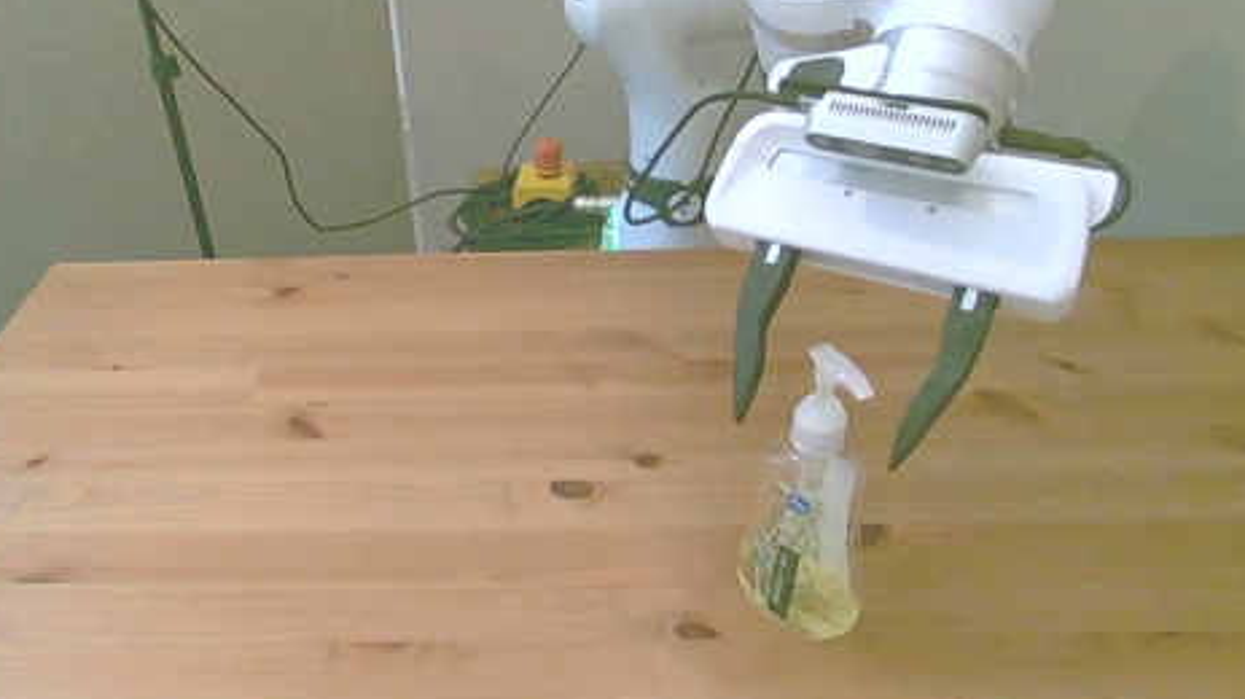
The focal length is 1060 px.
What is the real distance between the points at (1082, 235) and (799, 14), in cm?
19.6
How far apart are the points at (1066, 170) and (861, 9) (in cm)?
14.2
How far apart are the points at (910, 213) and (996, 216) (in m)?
0.04
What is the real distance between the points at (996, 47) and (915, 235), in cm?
10.5
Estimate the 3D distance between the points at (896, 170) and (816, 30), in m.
0.10
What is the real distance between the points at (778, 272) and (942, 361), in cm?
9.9
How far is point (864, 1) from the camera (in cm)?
58.1
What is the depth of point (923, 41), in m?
0.55
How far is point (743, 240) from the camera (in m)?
0.61
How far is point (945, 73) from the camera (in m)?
0.54
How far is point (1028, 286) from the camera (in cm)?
51.8
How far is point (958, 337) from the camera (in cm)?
53.1
